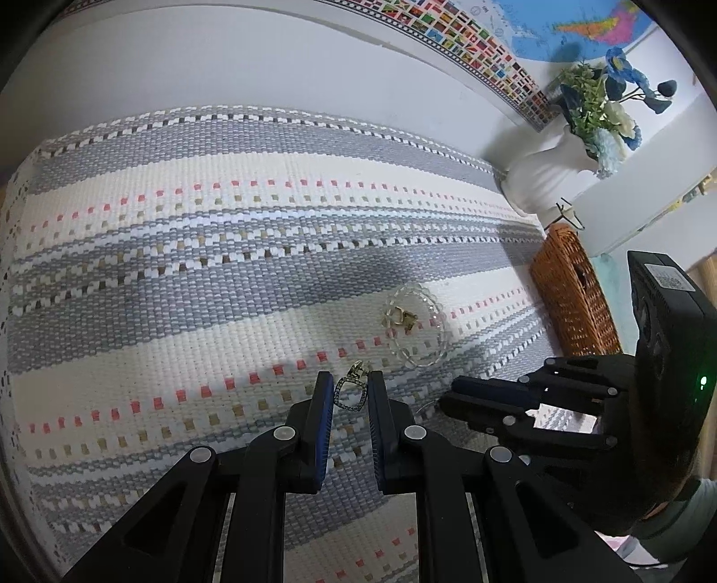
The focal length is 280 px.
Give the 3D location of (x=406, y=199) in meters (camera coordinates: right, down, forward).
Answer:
(0.050, -0.099, 0.238)

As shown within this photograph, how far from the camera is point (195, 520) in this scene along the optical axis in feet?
0.133

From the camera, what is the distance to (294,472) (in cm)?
6.7

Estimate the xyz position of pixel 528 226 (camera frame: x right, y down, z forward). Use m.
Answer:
(0.298, -0.136, 0.386)

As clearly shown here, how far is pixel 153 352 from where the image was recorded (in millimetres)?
109

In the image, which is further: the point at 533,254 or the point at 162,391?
the point at 533,254

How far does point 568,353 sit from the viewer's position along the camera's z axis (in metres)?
0.280

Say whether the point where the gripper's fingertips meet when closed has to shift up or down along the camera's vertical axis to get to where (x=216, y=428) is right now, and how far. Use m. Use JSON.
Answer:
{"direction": "down", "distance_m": 0.023}

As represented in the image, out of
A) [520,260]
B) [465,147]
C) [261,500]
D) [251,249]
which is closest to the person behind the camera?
[261,500]

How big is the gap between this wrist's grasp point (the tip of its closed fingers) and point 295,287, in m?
0.063

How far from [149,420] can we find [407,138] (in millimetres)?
338

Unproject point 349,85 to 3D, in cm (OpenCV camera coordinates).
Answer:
(-0.3, -21.2, 20.2)

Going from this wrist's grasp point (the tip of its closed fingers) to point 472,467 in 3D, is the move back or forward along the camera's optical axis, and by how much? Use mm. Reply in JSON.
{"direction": "back", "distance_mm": 65}

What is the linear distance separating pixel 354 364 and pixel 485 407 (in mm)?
80

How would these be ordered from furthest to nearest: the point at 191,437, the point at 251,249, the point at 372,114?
1. the point at 372,114
2. the point at 251,249
3. the point at 191,437

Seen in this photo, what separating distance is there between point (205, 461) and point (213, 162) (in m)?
0.179

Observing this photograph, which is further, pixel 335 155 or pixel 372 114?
pixel 372 114

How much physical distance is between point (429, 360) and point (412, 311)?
37 mm

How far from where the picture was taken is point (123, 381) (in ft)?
0.314

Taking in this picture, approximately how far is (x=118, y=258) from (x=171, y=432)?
3.85 inches

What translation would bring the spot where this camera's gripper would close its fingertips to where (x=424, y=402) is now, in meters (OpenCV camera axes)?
(0.046, 0.027, 0.036)

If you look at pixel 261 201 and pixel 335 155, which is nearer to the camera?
pixel 261 201

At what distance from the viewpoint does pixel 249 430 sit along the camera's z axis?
11.7 centimetres

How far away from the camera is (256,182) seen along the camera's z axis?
16.7cm

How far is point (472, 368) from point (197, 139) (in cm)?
27.1

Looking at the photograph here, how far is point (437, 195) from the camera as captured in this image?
26.6 cm

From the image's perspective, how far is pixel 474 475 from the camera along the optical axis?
2.47 inches
